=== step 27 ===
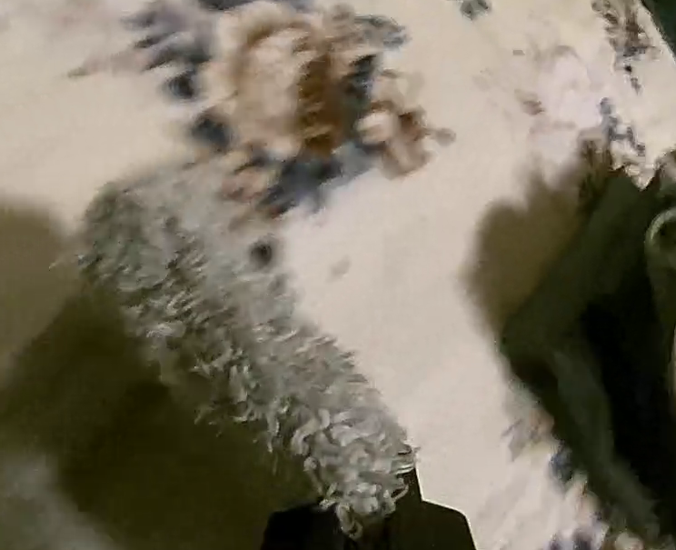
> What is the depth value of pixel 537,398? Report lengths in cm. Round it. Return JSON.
{"answer_cm": 37}
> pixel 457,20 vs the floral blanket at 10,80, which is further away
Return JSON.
{"answer": "pixel 457,20"}
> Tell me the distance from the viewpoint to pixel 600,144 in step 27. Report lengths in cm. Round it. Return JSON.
{"answer_cm": 53}
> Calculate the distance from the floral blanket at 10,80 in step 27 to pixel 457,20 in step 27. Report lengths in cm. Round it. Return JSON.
{"answer_cm": 36}
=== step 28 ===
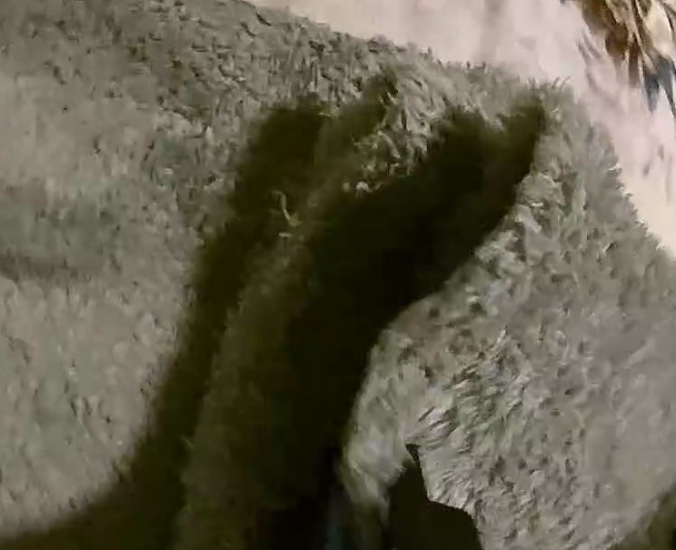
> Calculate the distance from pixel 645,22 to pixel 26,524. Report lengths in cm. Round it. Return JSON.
{"answer_cm": 48}
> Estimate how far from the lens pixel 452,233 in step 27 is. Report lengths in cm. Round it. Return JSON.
{"answer_cm": 37}
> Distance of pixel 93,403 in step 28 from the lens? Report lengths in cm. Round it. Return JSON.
{"answer_cm": 14}
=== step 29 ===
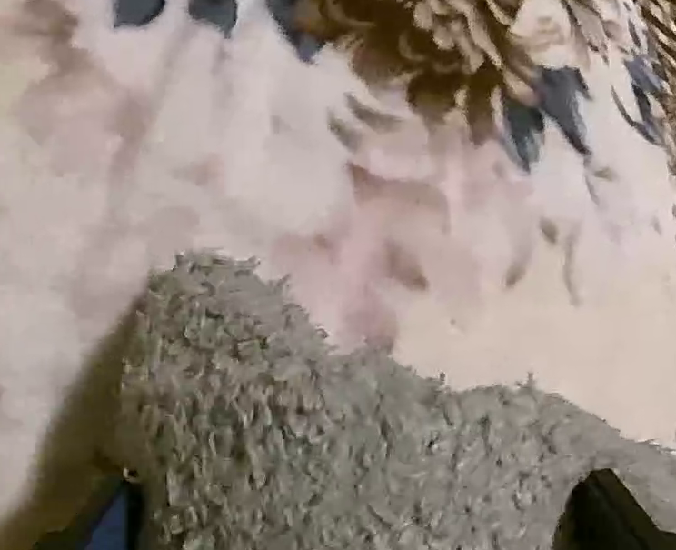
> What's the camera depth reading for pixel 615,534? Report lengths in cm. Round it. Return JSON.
{"answer_cm": 9}
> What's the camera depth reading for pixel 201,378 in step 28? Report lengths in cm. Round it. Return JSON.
{"answer_cm": 15}
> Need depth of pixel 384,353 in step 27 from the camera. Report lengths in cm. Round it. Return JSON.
{"answer_cm": 32}
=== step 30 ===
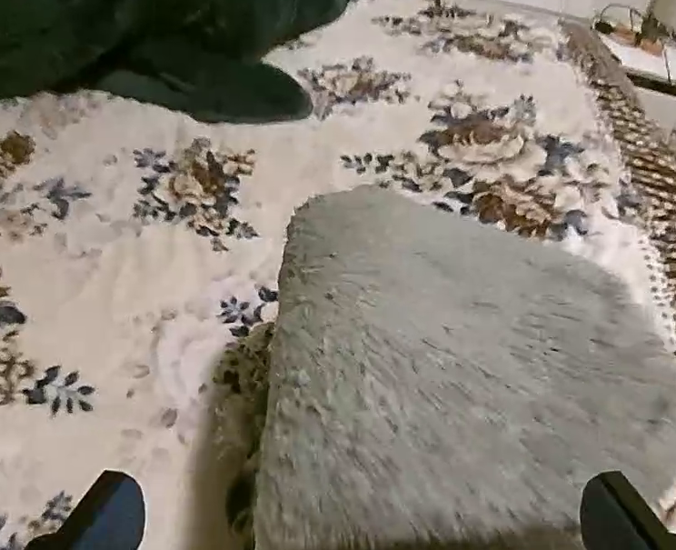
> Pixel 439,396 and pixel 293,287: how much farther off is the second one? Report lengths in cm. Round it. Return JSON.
{"answer_cm": 7}
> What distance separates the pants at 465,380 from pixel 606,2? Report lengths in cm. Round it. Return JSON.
{"answer_cm": 175}
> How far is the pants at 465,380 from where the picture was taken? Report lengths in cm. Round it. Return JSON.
{"answer_cm": 32}
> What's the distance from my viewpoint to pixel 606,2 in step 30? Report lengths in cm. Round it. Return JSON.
{"answer_cm": 152}
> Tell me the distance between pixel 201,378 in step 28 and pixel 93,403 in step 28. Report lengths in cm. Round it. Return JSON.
{"answer_cm": 3}
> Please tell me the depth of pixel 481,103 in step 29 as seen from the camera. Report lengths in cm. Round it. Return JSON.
{"answer_cm": 24}
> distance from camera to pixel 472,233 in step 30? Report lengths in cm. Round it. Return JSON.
{"answer_cm": 41}
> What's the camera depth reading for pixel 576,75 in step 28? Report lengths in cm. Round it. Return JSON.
{"answer_cm": 28}
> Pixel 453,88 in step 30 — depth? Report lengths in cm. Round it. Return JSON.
{"answer_cm": 108}
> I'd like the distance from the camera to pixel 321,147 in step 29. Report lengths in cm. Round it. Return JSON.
{"answer_cm": 20}
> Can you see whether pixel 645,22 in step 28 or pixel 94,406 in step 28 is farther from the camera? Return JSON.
{"answer": "pixel 645,22 in step 28"}
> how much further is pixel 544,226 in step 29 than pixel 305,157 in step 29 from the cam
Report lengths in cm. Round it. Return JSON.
{"answer_cm": 5}
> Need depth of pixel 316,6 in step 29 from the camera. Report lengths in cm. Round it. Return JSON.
{"answer_cm": 21}
